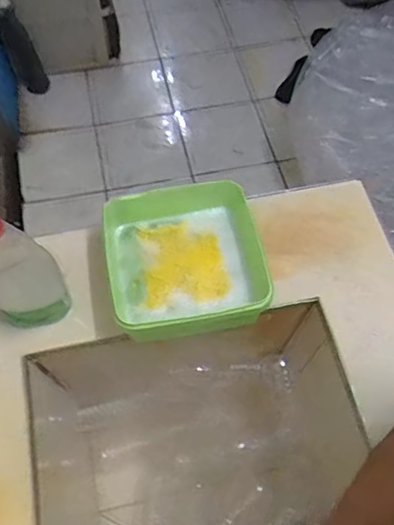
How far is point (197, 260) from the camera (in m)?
0.615
